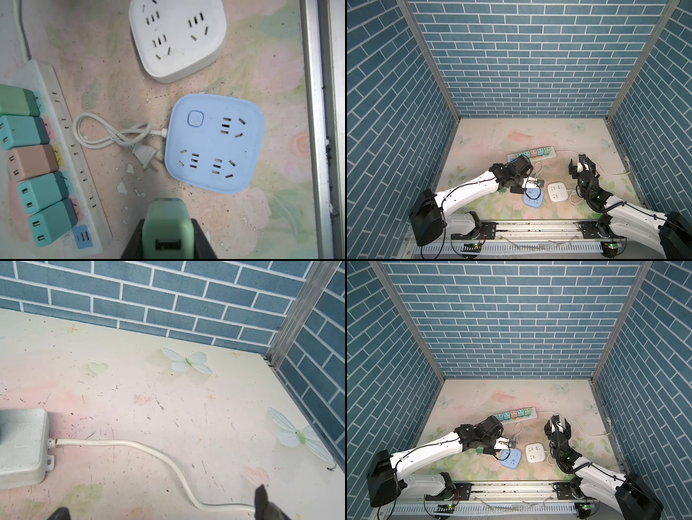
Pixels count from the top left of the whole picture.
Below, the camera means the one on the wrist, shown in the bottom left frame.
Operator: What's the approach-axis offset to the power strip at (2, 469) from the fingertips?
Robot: 9.5 centimetres
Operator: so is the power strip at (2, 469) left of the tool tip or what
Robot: Yes
